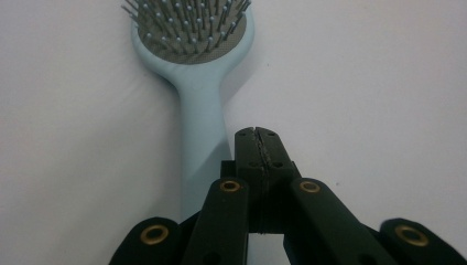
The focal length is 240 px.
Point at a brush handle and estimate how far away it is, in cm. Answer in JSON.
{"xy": [205, 142], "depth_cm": 9.4}
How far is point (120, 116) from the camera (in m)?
0.136
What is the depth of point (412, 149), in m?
0.140
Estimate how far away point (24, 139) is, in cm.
12.7
